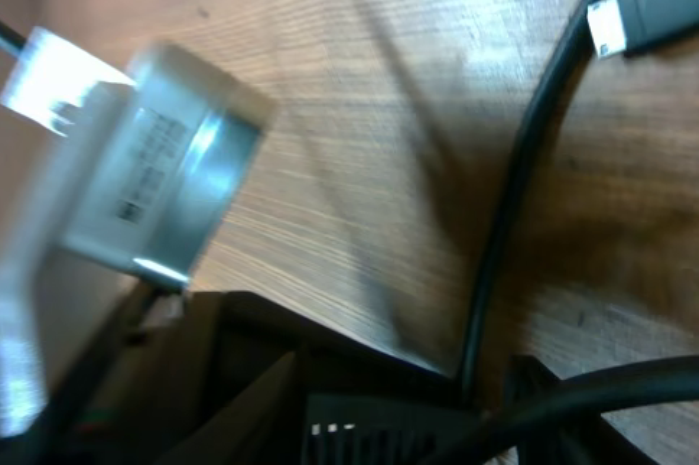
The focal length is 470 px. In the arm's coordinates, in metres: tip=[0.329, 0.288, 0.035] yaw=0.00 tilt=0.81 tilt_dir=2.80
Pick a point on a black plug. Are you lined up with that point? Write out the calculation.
Black plug: pixel (678, 3)
Going straight down, the gripper lands at: (532, 309)
Offset right in the image ≈ 0.031 m
Offset up in the image ≈ 0.074 m
Image right, in the arm's axes = (cos(yaw), sin(yaw)) = (cos(0.00), sin(0.00)) = (1.000, 0.000)
Image up, in the arm's axes = (-sin(yaw), cos(yaw)) = (0.000, 1.000)
Move = offset right × image right + offset up × image up = 0.031 × (1.000, 0.000) + 0.074 × (0.000, 1.000) = (0.031, 0.074) m
Goal = tip + move = (0.329, 0.288) + (0.031, 0.074) = (0.360, 0.362) m
Length of the move = √(0.031² + 0.074²) = 0.080 m
Lined up (within 0.02 m)? 0.080 ≥ 0.02, so no
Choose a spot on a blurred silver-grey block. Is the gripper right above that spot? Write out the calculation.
Blurred silver-grey block: pixel (156, 162)
Going straight down, the gripper lands at: (532, 309)
Offset right in the image ≈ -0.034 m
Offset up in the image ≈ 0.043 m
Image right, in the arm's axes = (cos(yaw), sin(yaw)) = (cos(0.00), sin(0.00)) = (1.000, 0.000)
Image up, in the arm's axes = (-sin(yaw), cos(yaw)) = (0.000, 1.000)
Move = offset right × image right + offset up × image up = -0.034 × (1.000, 0.000) + 0.043 × (0.000, 1.000) = (-0.034, 0.043) m
Goal = tip + move = (0.329, 0.288) + (-0.034, 0.043) = (0.295, 0.331) m
Length of the move = √((-0.034)² + 0.043²) = 0.055 m
Lined up (within 0.02 m)? 0.055 ≥ 0.02, so no
